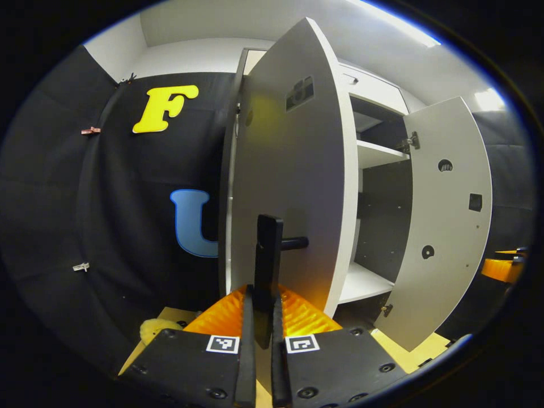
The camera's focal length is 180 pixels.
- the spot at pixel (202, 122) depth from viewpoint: 66 cm.
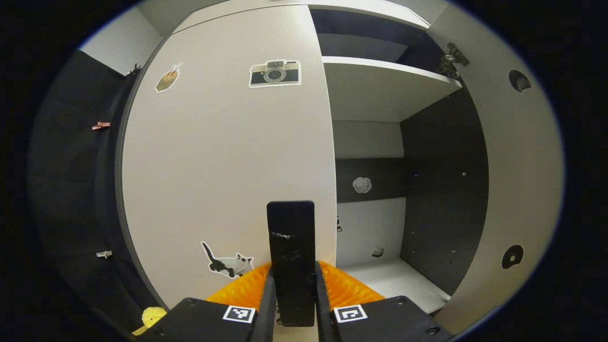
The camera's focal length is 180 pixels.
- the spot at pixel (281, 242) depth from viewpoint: 11 cm.
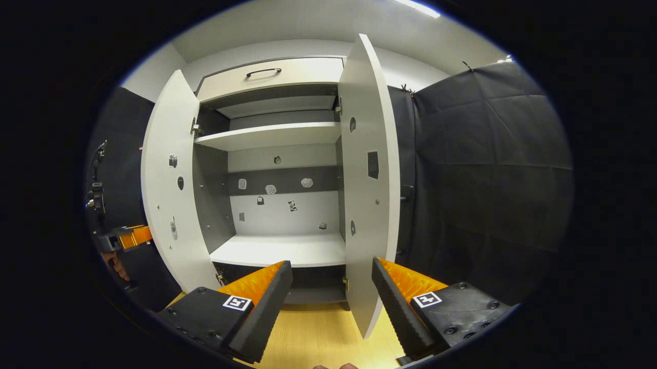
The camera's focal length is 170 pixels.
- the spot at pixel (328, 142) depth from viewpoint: 57 cm.
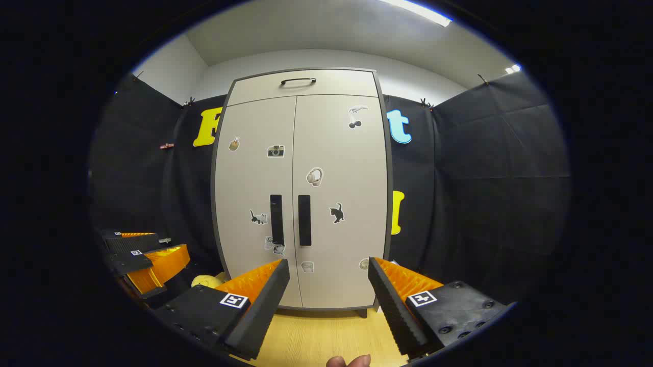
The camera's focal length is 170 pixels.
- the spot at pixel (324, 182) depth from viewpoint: 43 cm.
